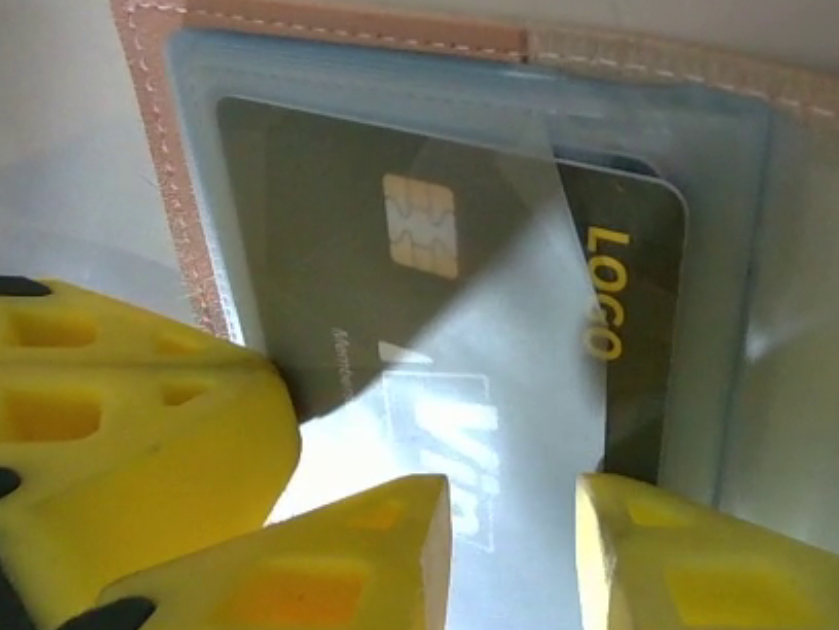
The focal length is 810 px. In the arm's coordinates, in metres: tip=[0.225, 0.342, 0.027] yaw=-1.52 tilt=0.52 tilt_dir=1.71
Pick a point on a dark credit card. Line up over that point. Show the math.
Dark credit card: at (356, 256)
Spot straight below the gripper: (526, 501)
Gap right in the picture ≈ -0.022 m
Gap up in the picture ≈ 0.027 m
Picture right, in the arm's axes = (cos(yaw), sin(yaw)) = (cos(-1.52), sin(-1.52)) = (0.051, -0.999)
Picture up, in the arm's axes = (-sin(yaw), cos(yaw)) = (0.999, 0.051)
Move = gap right × picture right + gap up × picture up = -0.022 × (0.051, -0.999) + 0.027 × (0.999, 0.051) = (0.026, 0.023) m
Goal = tip + move = (0.225, 0.342) + (0.026, 0.023) = (0.251, 0.365) m
Length of the move = √(0.026² + 0.023²) = 0.035 m
Already lined up (within 0.02 m)? 0.035 ≥ 0.02, so no
